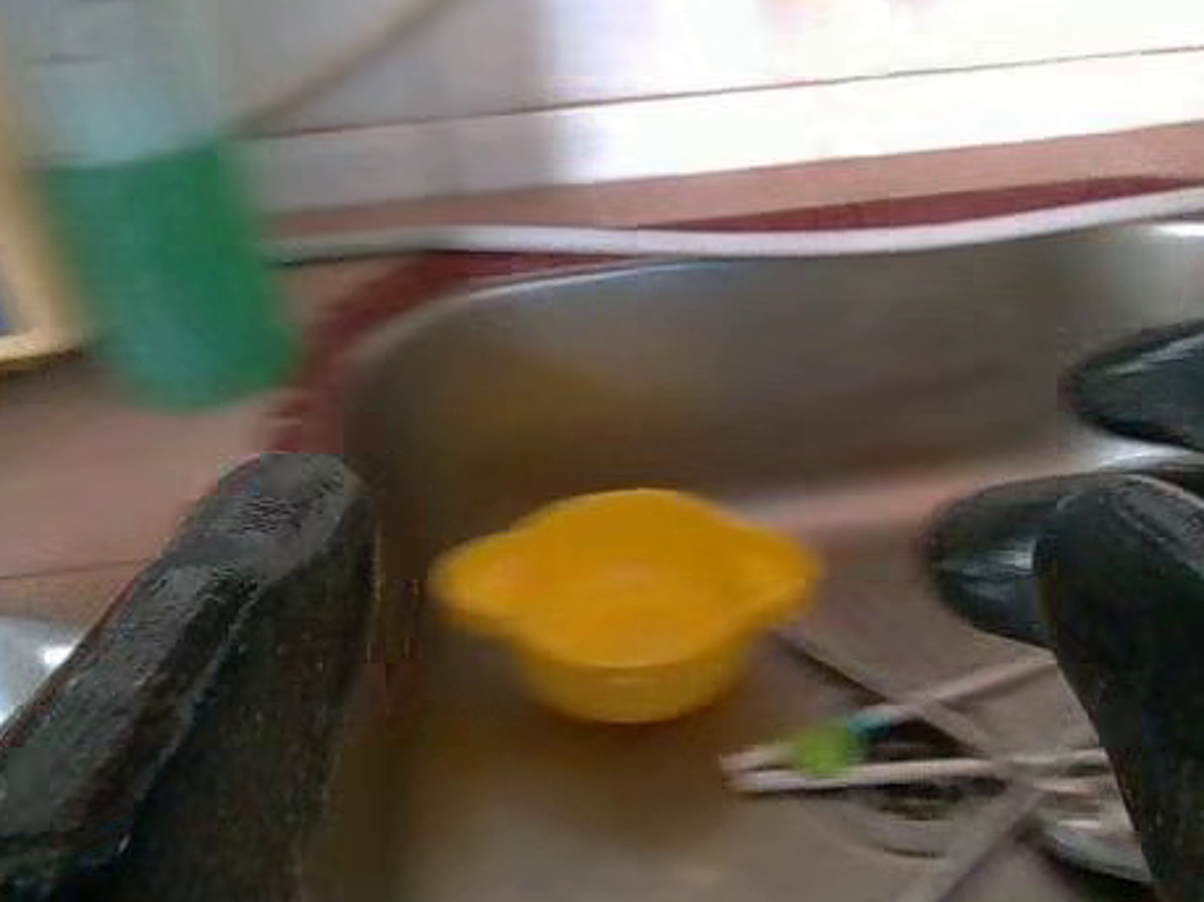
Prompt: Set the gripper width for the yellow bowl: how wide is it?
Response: about 10.9 centimeters

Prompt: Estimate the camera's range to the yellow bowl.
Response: about 43.6 centimeters

